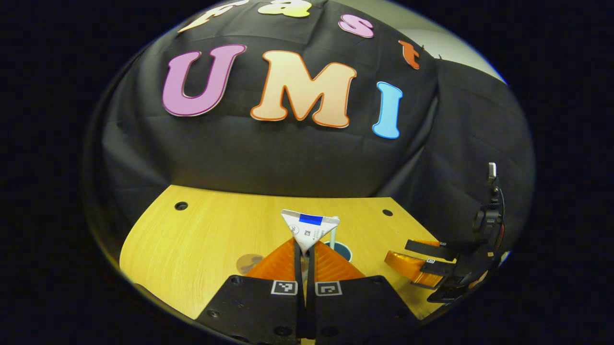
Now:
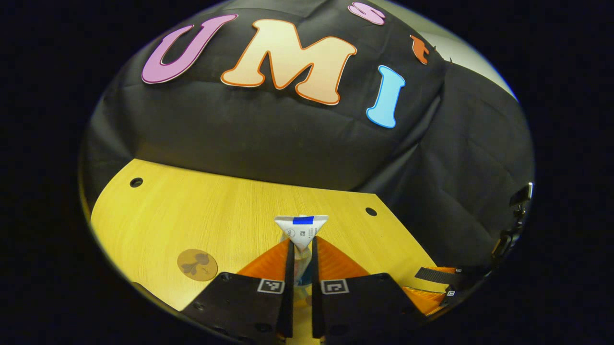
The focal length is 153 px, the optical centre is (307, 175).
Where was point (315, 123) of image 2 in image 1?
[332, 144]
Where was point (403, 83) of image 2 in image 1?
[401, 95]
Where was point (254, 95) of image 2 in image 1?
[280, 126]
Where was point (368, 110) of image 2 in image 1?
[374, 126]
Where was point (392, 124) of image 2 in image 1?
[396, 135]
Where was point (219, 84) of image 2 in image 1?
[249, 118]
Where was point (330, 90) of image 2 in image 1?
[340, 114]
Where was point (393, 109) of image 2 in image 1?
[395, 121]
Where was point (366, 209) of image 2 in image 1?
[383, 211]
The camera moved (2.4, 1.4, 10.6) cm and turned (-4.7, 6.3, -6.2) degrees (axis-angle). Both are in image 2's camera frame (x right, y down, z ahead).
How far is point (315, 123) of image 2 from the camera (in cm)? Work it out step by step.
In image 1: (332, 144)
Lens distortion: too large to triangulate
Estimated depth ≈ 45.2 cm
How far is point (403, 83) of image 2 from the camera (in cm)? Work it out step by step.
In image 1: (401, 95)
Lens distortion: too large to triangulate
Estimated depth ≈ 43.6 cm
